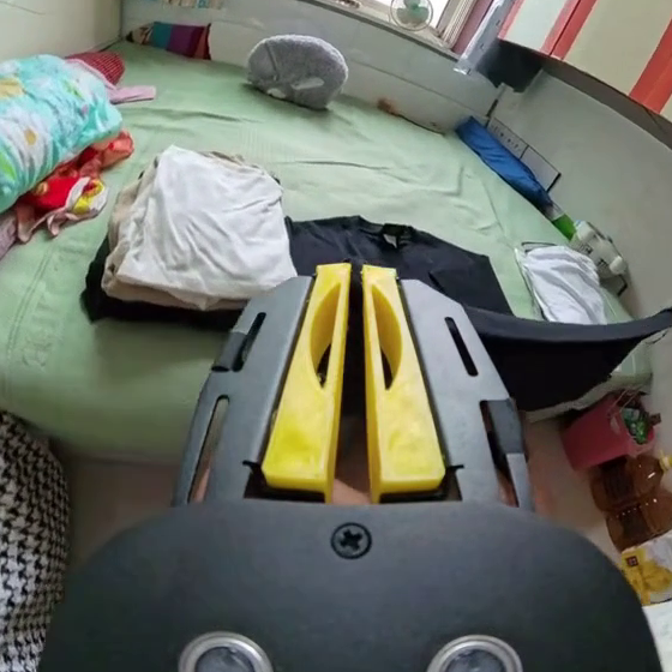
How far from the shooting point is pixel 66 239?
1.692 feet

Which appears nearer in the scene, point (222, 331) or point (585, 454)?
point (222, 331)

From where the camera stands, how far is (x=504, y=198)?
141.1cm

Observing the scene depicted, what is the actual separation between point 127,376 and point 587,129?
2246 mm

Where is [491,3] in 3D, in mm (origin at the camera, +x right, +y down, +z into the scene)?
(986, -2091, 1312)

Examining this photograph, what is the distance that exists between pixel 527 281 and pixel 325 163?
0.753m

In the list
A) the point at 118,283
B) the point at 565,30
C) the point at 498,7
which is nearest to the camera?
the point at 118,283

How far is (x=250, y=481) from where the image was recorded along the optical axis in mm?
68

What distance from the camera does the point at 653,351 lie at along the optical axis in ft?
3.613

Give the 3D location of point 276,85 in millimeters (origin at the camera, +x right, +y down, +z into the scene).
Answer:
(-293, -1131, 1262)

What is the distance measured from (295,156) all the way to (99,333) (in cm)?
79.3

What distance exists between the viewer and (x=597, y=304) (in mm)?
861

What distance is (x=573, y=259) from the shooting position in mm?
900

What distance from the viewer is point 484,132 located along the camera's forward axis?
1.793 m

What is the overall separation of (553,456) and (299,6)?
8.728ft

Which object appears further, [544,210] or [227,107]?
[544,210]

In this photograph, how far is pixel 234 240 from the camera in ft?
1.784

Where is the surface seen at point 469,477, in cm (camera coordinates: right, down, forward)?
(2.8, 3.1, 6.6)

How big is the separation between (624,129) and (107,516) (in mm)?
2591

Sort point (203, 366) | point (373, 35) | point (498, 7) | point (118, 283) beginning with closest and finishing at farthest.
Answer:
point (118, 283), point (203, 366), point (498, 7), point (373, 35)

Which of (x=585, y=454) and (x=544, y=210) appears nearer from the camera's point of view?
(x=585, y=454)

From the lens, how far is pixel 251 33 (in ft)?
4.402

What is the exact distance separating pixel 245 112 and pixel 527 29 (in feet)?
4.675
